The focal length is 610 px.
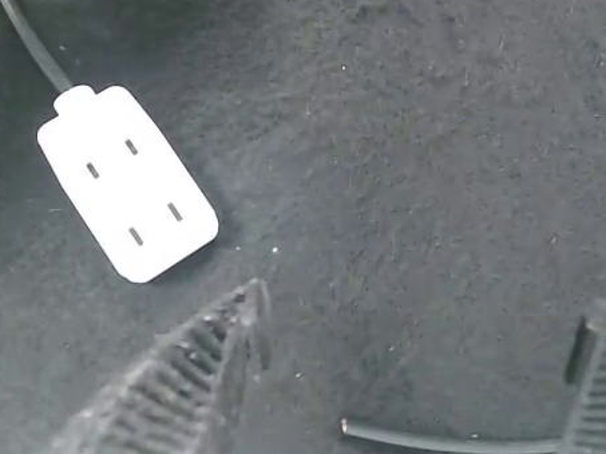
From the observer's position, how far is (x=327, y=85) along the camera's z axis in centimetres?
19.8

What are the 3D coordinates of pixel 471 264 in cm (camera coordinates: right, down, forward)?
(5.6, 1.2, 20.0)

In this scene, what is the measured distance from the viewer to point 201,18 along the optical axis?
193 mm

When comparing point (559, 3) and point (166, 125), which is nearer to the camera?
point (166, 125)

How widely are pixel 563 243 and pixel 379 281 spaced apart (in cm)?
6.8

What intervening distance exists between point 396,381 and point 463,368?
0.075 ft

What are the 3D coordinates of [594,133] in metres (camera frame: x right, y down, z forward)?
(0.104, -0.033, 0.214)

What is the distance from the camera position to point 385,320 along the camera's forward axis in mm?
192

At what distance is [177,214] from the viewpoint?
0.172 m

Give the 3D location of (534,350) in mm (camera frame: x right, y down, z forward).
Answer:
(77, 41, 201)

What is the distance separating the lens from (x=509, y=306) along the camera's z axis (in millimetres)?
201

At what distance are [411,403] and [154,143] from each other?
0.111 meters

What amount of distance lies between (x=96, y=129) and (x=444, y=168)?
11.0cm

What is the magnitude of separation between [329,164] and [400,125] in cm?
2.8

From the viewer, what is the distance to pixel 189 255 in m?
0.184

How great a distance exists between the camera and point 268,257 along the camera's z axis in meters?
0.188

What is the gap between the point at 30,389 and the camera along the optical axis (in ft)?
0.567

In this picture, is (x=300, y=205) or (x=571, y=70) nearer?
(x=300, y=205)

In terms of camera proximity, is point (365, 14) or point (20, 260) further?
point (365, 14)

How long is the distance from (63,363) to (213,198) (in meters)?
0.063

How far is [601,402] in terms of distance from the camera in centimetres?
9.1
